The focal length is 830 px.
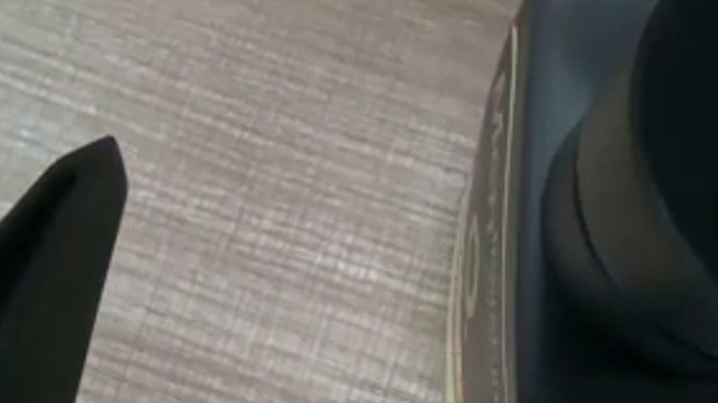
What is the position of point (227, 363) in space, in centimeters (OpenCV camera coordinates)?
(-3.1, 3.8, 19.4)

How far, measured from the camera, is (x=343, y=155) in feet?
0.690

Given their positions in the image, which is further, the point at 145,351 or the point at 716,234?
the point at 145,351

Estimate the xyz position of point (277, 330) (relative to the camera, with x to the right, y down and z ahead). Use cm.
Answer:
(-1.9, 3.1, 19.6)

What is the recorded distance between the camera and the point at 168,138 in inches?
8.34

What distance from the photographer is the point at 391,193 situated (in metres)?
0.207

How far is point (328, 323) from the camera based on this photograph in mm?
197

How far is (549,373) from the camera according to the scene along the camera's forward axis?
84mm

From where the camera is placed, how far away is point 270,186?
208mm

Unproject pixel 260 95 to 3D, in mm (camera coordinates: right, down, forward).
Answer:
(-25, -28, 215)

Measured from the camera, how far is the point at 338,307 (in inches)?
7.80

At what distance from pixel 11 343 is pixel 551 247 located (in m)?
0.056

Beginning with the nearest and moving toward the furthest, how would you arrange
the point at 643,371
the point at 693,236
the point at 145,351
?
the point at 693,236 → the point at 643,371 → the point at 145,351

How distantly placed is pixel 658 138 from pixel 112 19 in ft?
0.631

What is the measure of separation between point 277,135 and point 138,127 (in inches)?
1.41

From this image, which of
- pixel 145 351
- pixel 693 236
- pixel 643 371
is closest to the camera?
pixel 693 236

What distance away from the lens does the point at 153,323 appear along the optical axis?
0.197m

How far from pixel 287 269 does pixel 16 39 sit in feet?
0.318

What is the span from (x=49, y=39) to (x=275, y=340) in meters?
0.102

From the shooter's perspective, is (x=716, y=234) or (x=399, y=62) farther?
(x=399, y=62)

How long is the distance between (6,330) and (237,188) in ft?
0.404

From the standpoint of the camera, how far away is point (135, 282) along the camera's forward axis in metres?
0.200

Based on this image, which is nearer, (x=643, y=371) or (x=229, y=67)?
(x=643, y=371)
